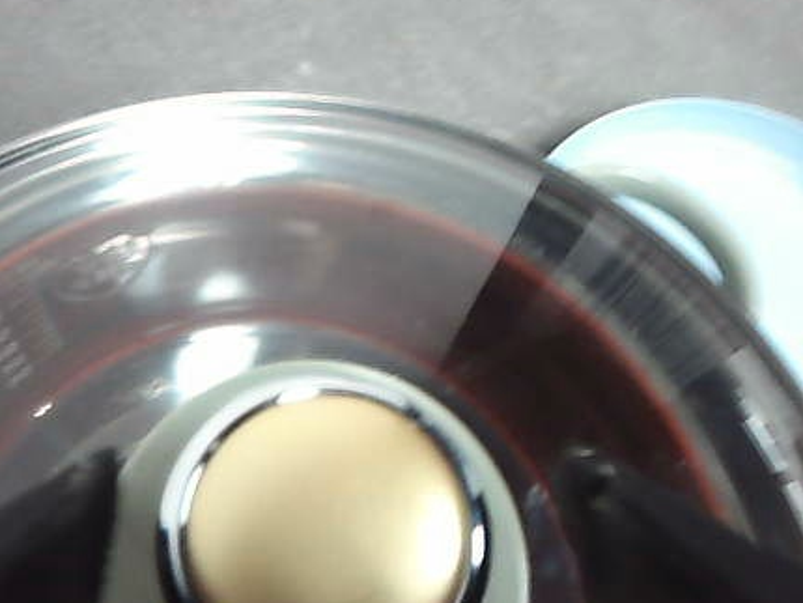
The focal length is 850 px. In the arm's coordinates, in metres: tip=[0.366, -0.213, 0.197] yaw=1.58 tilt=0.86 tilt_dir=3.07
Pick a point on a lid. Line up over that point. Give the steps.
Lid: at (163, 280)
Where the gripper would land: (340, 473)
Gap right in the picture: about -0.040 m
Gap up in the picture: about 0.070 m
Picture right, in the arm's axes = (cos(yaw), sin(yaw)) = (cos(1.58), sin(1.58)) = (-0.009, 1.000)
Picture up, in the arm's axes = (-sin(yaw), cos(yaw)) = (-1.000, -0.009)
Move = gap right * picture right + gap up * picture up = -0.040 * (-0.009, 1.000) + 0.070 * (-1.000, -0.009) = (-0.070, -0.041) m
Target = tip + move = (0.366, -0.213) + (-0.070, -0.041) = (0.296, -0.254) m
Distance to move = sqrt((-0.070)^2 + (-0.041)^2) = 0.081 m
Lined up to begin with (within 0.02 m)? 0.081 >= 0.02, so no
